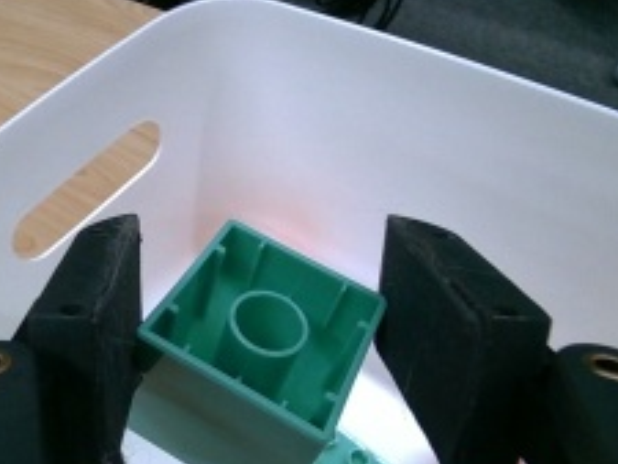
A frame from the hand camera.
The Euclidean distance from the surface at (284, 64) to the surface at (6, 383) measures 0.210 meters.
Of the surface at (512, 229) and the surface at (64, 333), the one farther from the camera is the surface at (512, 229).
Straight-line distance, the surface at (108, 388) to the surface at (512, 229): 0.193 meters.
